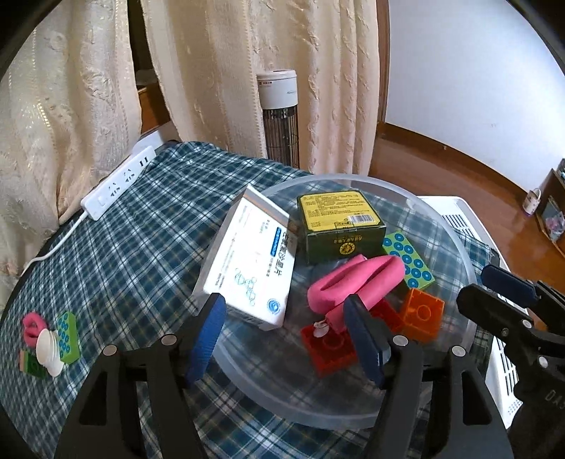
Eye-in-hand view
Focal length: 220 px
<question>So how much further back is the surface at x=114, y=226 than the surface at x=447, y=268, then? Answer in centimeters.</question>
<answer>9.7 cm.</answer>
<question>So how much further back is the surface at x=309, y=122 than the surface at x=286, y=253, then? Answer in centimeters.</question>
<answer>54.3 cm.</answer>
<question>So how much further back is the surface at x=243, y=89 than the surface at x=223, y=188, then? Answer in centimeters.</question>
<answer>9.9 cm.</answer>
<question>How far off is the surface at x=141, y=263 from whoever took this picture? Answer in centimeters.</question>
<answer>20.7 cm.</answer>
<question>I want to know how far the surface at x=286, y=253 is from the surface at x=223, y=188. Answer in centimeters.</question>
<answer>15.6 cm.</answer>
<question>Using depth, how far is the surface at x=447, y=268 from the surface at x=309, y=122? Answer in centimeters.</question>
<answer>72.4 cm.</answer>
